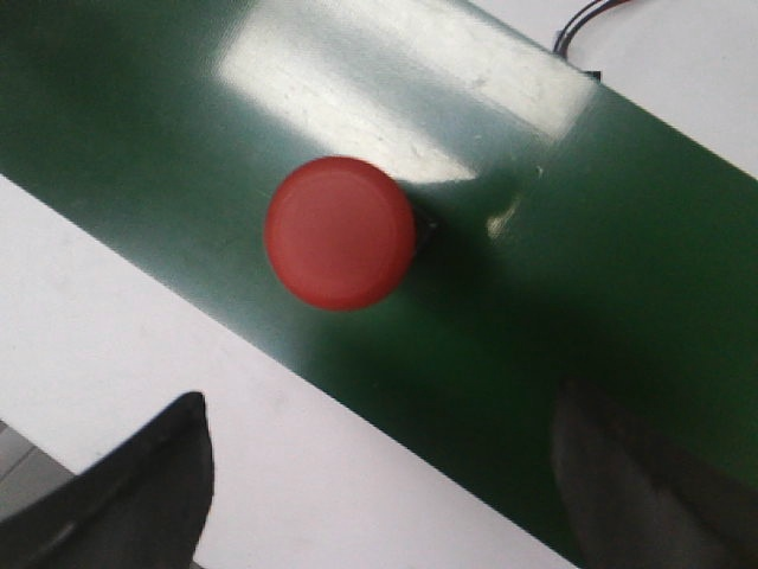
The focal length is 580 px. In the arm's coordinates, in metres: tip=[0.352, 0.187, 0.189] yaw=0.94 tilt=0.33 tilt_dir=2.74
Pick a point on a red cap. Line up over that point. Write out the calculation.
Red cap: pixel (340, 230)
Spot straight below the gripper: (409, 344)
Error right in the picture ≈ -0.009 m
Error up in the picture ≈ 0.040 m
Picture right, in the arm's axes = (cos(yaw), sin(yaw)) = (cos(0.94), sin(0.94)) = (0.590, 0.808)
Picture up, in the arm's axes = (-sin(yaw), cos(yaw)) = (-0.808, 0.590)
Move = error right × picture right + error up × picture up = -0.009 × (0.590, 0.808) + 0.040 × (-0.808, 0.590) = (-0.038, 0.016) m
Goal = tip + move = (0.352, 0.187) + (-0.038, 0.016) = (0.314, 0.203) m
Length of the move = √((-0.038)² + 0.016²) = 0.041 m
Already lined up (within 0.02 m)? 0.041 ≥ 0.02, so no
